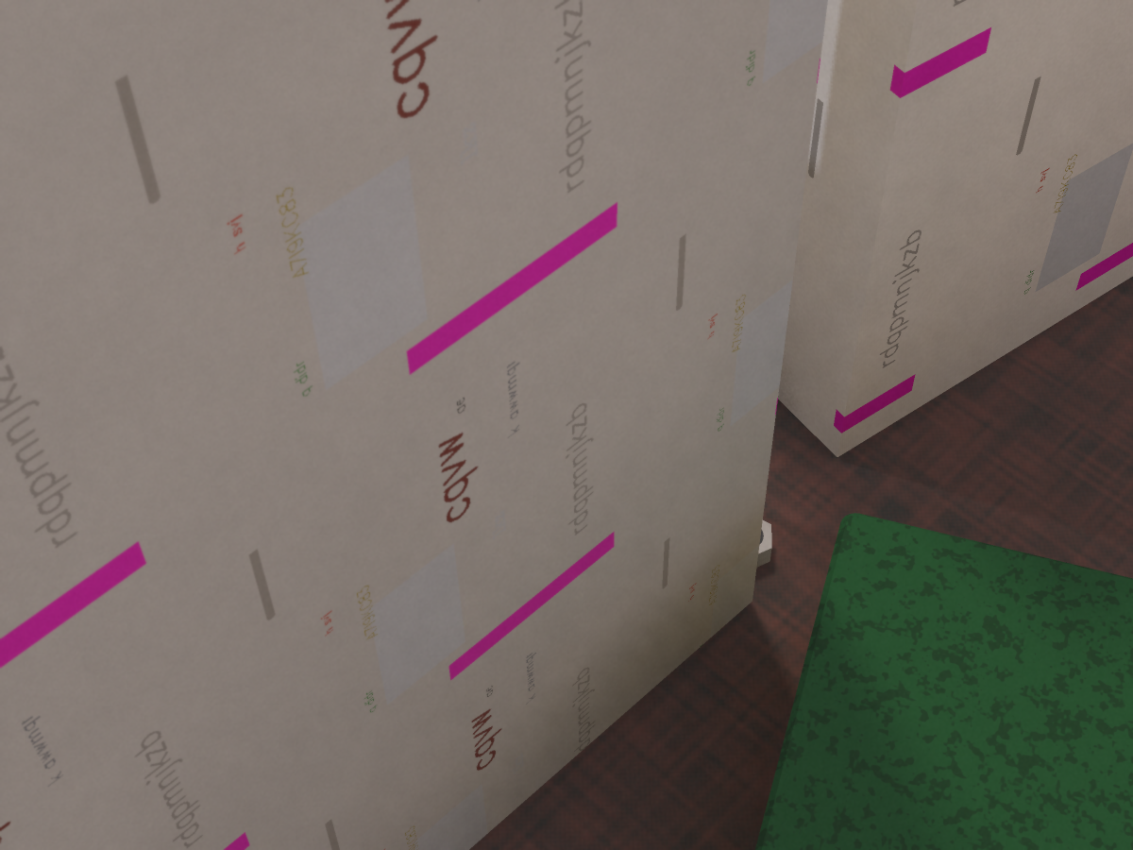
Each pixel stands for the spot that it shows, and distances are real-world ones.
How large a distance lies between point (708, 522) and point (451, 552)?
2.87 inches

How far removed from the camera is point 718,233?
24.6cm

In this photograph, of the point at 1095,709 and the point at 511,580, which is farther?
the point at 1095,709

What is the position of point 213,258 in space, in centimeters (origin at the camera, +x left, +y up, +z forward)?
(3.4, 1.6, 17.4)

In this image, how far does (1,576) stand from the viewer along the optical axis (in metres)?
0.18

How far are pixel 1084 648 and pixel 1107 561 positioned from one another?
6.0cm

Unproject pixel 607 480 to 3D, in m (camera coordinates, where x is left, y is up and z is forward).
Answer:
(-0.006, -0.008, 0.267)

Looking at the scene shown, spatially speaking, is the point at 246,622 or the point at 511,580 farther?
the point at 511,580

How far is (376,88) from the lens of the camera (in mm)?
176

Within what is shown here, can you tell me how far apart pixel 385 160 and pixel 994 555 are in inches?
6.36

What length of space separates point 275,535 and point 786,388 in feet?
0.59

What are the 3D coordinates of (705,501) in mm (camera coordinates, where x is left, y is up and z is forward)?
(-23, -13, 299)

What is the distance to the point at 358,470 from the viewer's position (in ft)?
0.71

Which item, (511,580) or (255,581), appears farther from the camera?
(511,580)

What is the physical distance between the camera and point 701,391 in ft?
0.89

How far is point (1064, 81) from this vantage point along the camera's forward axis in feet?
1.04

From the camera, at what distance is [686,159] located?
228 mm

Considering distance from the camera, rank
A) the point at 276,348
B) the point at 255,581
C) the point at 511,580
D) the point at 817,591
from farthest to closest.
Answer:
the point at 817,591, the point at 511,580, the point at 255,581, the point at 276,348

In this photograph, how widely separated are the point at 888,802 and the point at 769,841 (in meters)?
0.02

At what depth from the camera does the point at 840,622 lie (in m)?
0.30

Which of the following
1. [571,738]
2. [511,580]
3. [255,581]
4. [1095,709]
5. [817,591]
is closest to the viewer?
[255,581]

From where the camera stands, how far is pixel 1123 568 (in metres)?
0.35

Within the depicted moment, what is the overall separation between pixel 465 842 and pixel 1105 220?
0.18m
